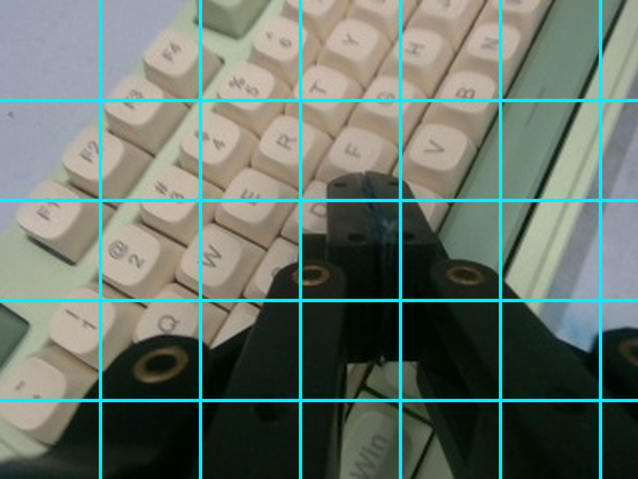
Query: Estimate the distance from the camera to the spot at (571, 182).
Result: 10.9 cm
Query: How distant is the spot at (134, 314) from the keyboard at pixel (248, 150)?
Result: 5.2 cm
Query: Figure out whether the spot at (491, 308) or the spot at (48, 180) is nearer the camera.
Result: the spot at (491, 308)
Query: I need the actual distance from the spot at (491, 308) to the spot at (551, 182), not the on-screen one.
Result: 5.8 cm
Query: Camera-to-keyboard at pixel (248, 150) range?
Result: 12.2 cm
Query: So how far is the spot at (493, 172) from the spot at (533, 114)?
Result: 2.0 cm
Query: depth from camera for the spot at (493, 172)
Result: 10.7 cm
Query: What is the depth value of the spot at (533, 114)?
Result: 11.0 cm
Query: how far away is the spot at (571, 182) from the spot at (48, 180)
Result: 14.0 cm
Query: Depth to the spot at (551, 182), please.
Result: 10.9 cm
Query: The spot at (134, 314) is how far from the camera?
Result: 11.1 cm
